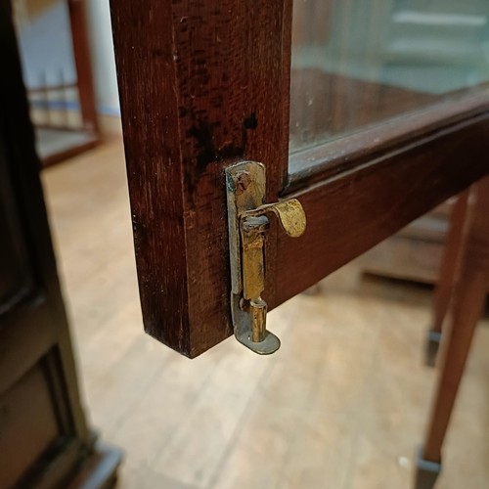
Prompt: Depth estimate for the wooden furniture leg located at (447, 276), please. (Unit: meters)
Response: About 1.72m.

